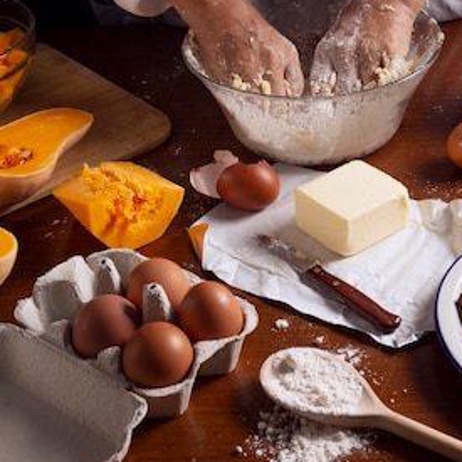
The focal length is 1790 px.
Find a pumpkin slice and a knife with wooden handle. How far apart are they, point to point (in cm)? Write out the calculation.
Pumpkin slice: pixel (121, 202), depth ≈ 140.3 cm
Knife with wooden handle: pixel (331, 283), depth ≈ 134.3 cm
Gap across the image ≈ 17.4 cm
Depth gap = 140.3 - 134.3 = 6.0 cm
Total distance = sqrt(gap across the image^2 + depth gap^2) = sqrt(17.4^2 + 6.0^2) = 18.4 cm
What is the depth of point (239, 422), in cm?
122.8
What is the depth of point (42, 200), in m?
1.47
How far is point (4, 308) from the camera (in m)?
1.33
